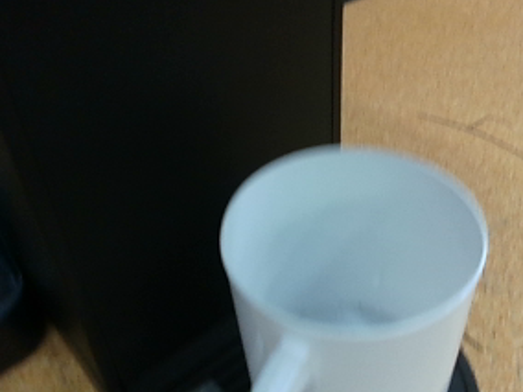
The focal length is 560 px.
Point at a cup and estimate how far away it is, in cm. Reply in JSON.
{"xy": [354, 247], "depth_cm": 20.5}
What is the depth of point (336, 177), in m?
0.188
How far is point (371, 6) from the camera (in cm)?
57.0
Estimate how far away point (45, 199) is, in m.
0.155
